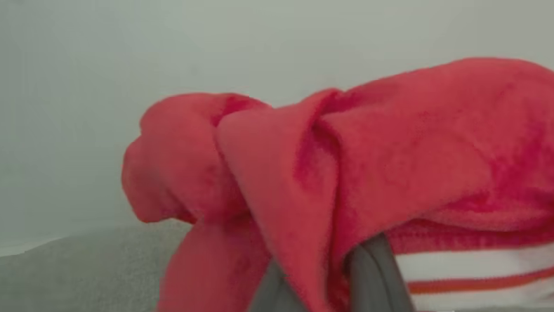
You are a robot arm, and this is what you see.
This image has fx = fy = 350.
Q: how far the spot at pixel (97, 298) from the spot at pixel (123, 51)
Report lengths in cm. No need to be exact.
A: Roughly 25 centimeters.
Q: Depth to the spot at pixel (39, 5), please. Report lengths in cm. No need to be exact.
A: About 33 centimeters from the camera.
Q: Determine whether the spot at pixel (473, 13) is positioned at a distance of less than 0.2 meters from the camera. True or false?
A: False
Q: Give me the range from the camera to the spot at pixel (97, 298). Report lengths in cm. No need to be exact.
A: Depth: 21 centimeters.
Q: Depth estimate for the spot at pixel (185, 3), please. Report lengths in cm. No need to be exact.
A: 35 centimeters, roughly.
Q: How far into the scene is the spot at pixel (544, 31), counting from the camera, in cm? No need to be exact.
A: It's roughly 42 centimeters from the lens.
